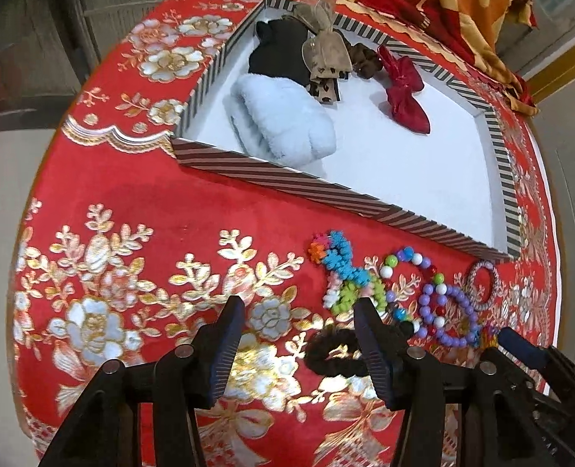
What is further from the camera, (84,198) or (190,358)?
(84,198)

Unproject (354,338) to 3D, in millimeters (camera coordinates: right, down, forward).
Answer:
(46, 72, 163)

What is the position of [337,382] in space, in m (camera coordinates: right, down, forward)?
(0.035, 0.106, 0.158)

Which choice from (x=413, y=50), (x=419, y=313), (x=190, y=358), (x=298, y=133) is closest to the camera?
(x=190, y=358)

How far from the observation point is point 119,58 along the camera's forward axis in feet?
0.536

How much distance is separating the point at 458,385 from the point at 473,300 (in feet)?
0.607

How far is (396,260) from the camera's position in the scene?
180 mm

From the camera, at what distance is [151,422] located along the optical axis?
0.403 feet

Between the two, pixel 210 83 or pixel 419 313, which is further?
pixel 419 313

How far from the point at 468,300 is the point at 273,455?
0.211 m

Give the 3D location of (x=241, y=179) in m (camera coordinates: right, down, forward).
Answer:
(-0.032, -0.037, 0.172)

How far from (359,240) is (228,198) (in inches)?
3.91

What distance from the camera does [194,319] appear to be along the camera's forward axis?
0.149m

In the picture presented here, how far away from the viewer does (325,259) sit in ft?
0.524

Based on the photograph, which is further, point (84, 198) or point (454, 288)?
point (454, 288)

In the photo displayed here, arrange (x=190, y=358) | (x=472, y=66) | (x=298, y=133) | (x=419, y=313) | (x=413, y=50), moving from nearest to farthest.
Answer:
(x=190, y=358)
(x=298, y=133)
(x=419, y=313)
(x=413, y=50)
(x=472, y=66)

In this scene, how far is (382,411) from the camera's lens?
0.523 ft

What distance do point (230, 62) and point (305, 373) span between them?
0.255 m

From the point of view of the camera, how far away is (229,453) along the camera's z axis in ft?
0.422

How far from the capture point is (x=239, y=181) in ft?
0.575

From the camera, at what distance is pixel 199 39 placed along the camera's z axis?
201mm

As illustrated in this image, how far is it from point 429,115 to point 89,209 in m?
0.344

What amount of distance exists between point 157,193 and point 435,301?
0.751 feet
